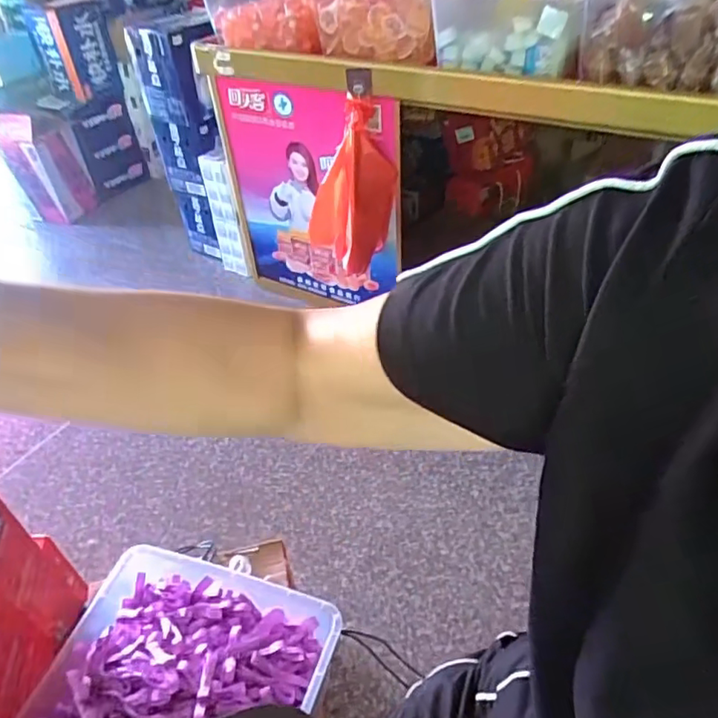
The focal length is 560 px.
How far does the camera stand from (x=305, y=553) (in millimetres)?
1150

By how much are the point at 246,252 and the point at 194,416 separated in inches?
68.61

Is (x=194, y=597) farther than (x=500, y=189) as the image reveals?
No

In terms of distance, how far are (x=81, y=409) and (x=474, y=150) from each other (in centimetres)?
197.8

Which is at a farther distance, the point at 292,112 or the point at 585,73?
the point at 292,112

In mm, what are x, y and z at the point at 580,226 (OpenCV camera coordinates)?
(85, -51, 216)

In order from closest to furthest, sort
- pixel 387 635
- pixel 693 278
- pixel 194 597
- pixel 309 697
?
pixel 693 278 → pixel 309 697 → pixel 194 597 → pixel 387 635

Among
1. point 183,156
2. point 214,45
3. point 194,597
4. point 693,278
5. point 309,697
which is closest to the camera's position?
point 693,278

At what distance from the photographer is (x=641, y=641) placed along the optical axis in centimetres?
22.7

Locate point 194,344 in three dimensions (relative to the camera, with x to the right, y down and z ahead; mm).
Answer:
(-83, -7, 279)

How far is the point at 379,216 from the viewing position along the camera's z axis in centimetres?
154.5

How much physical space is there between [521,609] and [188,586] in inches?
25.71

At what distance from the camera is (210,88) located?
159.8 cm

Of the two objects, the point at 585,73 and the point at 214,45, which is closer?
the point at 585,73

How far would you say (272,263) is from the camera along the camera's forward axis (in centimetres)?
183.4

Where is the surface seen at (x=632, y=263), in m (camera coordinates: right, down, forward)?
(0.093, -0.033, 0.193)

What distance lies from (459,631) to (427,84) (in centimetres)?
112.8

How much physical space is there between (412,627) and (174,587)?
51.1 cm

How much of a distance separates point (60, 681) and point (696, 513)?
67.8 cm

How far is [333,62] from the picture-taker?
4.246 ft

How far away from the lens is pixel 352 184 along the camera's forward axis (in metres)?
1.401

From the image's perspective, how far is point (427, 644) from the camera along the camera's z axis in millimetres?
1007

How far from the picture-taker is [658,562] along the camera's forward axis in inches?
8.41
